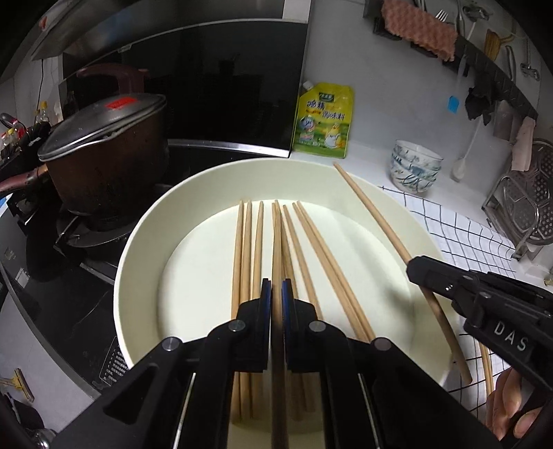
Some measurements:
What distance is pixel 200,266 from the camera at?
20.0 cm.
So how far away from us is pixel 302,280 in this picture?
20.0 cm.
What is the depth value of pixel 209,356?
6.1 cm.
